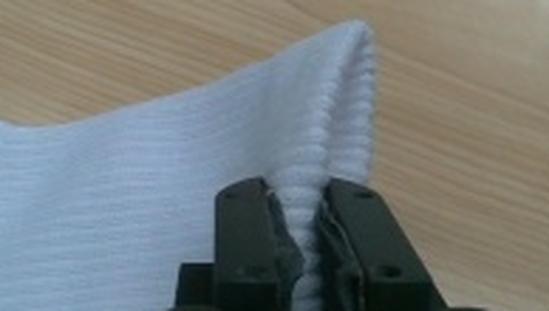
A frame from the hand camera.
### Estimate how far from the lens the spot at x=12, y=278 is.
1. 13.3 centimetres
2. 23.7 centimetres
1.

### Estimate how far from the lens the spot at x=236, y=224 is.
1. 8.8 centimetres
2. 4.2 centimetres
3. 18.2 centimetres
1.

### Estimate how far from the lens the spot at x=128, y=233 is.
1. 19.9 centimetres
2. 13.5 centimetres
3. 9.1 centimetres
2.

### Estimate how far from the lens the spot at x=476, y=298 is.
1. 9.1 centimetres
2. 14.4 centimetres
2.

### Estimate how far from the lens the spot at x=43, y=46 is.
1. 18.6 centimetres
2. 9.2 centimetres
1.

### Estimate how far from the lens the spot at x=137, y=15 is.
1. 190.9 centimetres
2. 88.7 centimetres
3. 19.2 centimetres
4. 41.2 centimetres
3.

